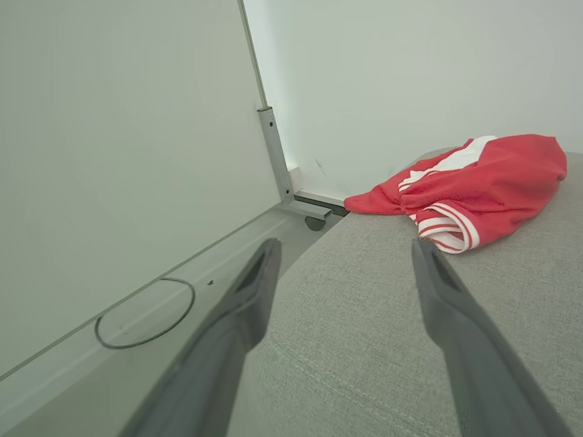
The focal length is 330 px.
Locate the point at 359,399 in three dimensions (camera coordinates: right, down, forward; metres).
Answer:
(0.050, 0.136, 0.230)

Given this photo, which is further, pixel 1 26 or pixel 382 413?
pixel 1 26

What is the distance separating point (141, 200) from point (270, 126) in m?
0.410

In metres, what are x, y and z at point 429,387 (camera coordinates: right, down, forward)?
(0.098, 0.122, 0.213)

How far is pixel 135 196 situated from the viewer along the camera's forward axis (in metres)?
0.823

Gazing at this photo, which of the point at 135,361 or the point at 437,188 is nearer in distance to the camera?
the point at 437,188

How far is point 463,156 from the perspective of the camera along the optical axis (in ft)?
1.205

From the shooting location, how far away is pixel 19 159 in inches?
26.42

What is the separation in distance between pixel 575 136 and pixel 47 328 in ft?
3.848

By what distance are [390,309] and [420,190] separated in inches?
5.95

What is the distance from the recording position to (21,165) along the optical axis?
0.676 meters

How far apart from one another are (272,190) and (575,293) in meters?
0.919

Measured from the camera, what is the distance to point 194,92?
86.0 centimetres

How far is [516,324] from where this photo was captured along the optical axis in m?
0.221

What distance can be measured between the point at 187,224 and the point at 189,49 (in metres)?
0.431

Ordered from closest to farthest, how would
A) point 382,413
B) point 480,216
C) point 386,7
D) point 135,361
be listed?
point 382,413 < point 480,216 < point 386,7 < point 135,361

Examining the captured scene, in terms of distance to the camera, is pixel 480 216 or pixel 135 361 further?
pixel 135 361

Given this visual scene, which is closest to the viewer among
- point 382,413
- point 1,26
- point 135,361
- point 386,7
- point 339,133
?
point 382,413

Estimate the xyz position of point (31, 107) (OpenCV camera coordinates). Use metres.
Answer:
(-0.476, -0.204, 0.667)

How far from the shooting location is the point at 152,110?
806mm

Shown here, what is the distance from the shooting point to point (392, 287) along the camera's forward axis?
0.292m

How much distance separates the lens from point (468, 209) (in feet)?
1.006

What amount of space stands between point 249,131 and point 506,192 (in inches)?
31.26
